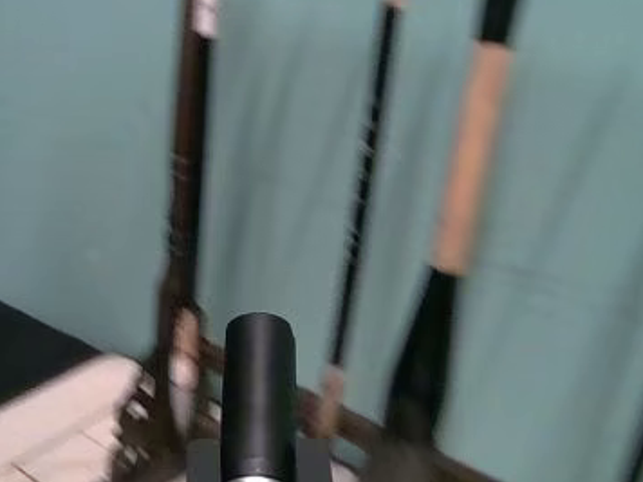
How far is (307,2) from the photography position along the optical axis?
1.329 feet

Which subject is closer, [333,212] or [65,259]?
[333,212]

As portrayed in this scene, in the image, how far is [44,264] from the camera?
0.571 metres

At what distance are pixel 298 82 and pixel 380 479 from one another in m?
0.232

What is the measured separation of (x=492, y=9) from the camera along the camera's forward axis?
0.238 meters

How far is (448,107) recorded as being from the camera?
1.261 ft

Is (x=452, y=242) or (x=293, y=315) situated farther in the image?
(x=293, y=315)

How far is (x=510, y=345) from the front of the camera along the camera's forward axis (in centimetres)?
40.1

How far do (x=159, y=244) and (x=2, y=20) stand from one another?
220 mm

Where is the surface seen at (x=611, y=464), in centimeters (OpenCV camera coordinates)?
(14.8, 11.5, 38.8)

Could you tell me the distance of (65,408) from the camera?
469 mm

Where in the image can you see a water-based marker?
[260,417]

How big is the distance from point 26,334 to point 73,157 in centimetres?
15.2

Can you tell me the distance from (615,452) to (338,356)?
0.169 metres

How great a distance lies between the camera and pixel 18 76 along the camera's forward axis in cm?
53.3

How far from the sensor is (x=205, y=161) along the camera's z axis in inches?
12.88

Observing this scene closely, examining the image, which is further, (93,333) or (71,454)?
(93,333)

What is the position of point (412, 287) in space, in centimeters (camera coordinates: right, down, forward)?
(5.1, 2.7, 41.9)
